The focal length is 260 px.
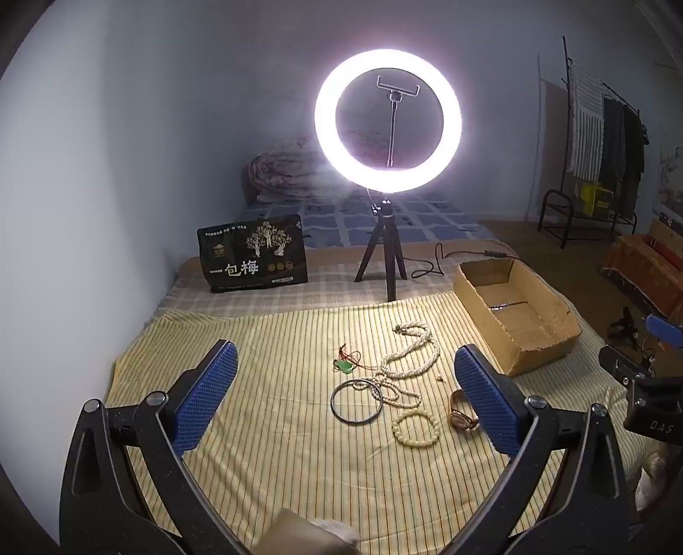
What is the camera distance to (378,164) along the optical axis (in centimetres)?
42.6

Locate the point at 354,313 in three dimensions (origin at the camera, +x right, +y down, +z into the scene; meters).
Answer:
(0.021, 0.081, 0.487)

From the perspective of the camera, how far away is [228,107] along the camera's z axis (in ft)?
3.111

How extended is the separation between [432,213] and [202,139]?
3.114 ft

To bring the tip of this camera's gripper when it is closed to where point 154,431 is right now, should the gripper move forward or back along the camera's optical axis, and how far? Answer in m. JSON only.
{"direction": "back", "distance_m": 0.082}

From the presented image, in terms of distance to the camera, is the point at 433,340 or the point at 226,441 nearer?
the point at 226,441

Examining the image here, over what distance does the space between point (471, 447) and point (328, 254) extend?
56.4 cm

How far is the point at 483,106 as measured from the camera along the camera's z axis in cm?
145.3

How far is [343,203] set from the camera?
117.1cm

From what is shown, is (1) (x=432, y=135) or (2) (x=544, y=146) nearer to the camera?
(1) (x=432, y=135)

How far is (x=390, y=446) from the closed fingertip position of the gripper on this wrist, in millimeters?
230

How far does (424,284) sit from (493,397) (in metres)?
0.513

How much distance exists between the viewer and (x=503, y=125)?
151.6 centimetres

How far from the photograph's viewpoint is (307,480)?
228 millimetres

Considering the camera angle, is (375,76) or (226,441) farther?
(375,76)

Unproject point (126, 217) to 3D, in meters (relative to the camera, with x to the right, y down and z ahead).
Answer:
(-0.444, -0.107, 0.399)

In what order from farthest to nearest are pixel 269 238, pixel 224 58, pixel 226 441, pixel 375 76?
pixel 224 58
pixel 269 238
pixel 375 76
pixel 226 441

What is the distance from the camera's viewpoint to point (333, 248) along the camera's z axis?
0.734 metres

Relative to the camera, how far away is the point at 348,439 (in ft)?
0.901

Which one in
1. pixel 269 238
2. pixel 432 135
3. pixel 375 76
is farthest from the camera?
pixel 269 238

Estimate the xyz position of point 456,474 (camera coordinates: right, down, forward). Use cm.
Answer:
(13.3, 23.8, 21.7)

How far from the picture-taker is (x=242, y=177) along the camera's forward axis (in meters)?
1.189

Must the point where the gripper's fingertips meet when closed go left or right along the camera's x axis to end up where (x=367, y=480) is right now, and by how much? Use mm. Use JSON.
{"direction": "right", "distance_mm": 29}

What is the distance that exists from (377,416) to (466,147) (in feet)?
6.293

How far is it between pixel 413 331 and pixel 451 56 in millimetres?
1912

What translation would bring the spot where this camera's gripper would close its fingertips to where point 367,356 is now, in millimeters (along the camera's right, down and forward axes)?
(39, 100, 264)

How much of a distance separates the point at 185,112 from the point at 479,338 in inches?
37.99
